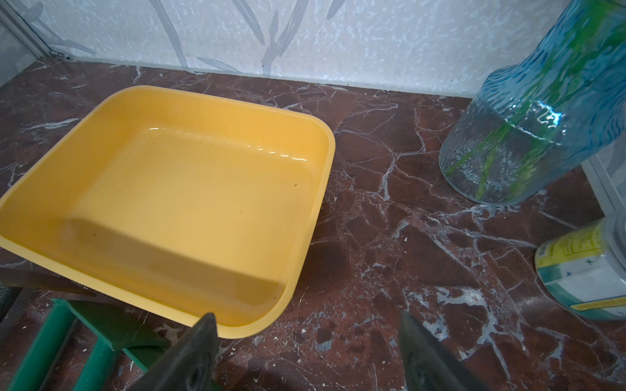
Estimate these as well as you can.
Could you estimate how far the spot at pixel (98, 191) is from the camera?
~0.327 meters.
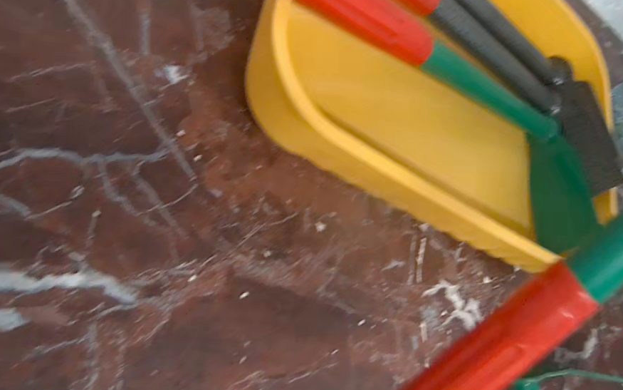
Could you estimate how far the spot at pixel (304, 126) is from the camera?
~0.252 meters.
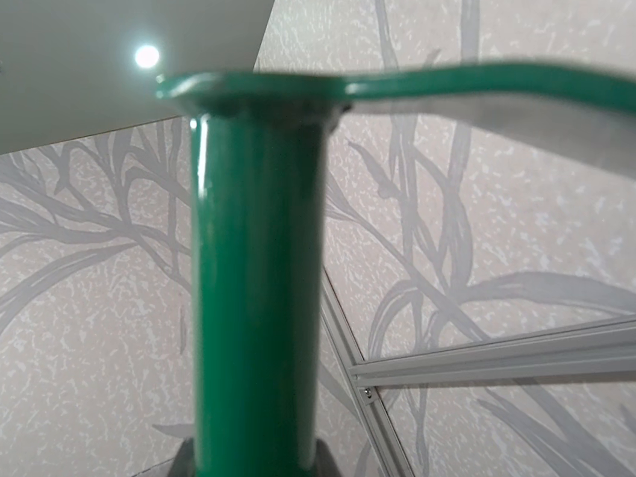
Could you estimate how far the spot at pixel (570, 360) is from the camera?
~0.370 meters.
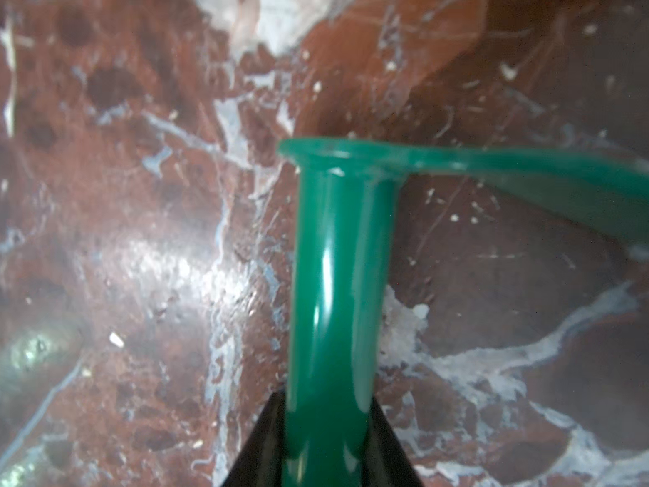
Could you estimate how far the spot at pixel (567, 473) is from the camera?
~0.104 meters.
